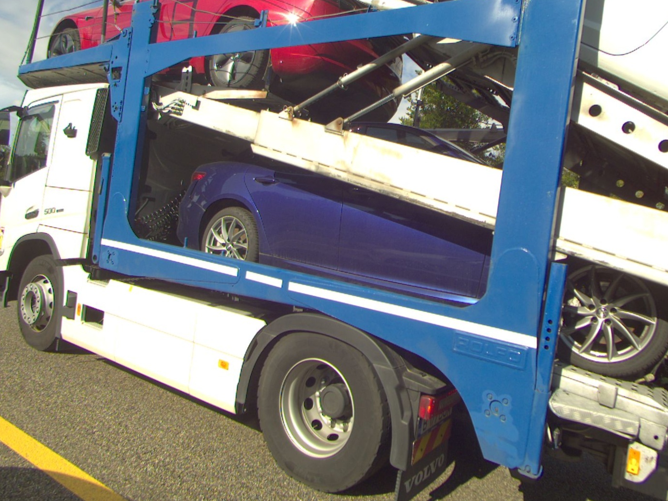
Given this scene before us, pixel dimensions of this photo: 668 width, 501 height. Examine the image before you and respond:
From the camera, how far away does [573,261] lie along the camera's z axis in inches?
85.0

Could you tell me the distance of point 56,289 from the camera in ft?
16.7

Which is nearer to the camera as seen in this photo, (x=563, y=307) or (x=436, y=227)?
(x=563, y=307)

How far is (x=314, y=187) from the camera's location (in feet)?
11.3

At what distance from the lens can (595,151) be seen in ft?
7.12

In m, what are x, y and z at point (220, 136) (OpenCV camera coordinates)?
(-1.32, -1.29, 5.68)

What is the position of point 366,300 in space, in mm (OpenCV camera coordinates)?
(190, 281, 2739)

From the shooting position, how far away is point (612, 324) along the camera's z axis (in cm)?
236

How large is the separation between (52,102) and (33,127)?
39 centimetres

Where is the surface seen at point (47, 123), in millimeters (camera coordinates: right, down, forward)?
(-3237, -1386, 5613)

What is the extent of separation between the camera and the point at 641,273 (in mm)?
2107

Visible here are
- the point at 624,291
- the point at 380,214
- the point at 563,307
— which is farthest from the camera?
the point at 380,214

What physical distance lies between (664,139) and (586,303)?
41.8 inches

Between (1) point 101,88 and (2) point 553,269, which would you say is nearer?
(2) point 553,269

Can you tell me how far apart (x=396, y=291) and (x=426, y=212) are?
0.52m

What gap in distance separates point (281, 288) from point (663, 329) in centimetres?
223

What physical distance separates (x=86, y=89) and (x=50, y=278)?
1899mm

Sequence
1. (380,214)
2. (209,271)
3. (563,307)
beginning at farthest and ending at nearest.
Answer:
(209,271) → (380,214) → (563,307)

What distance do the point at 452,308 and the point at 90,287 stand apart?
3.42 m

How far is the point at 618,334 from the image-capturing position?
7.60 ft

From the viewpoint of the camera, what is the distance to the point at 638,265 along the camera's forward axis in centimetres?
212

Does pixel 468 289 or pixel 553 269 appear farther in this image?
pixel 468 289

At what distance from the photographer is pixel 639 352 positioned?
2197 mm
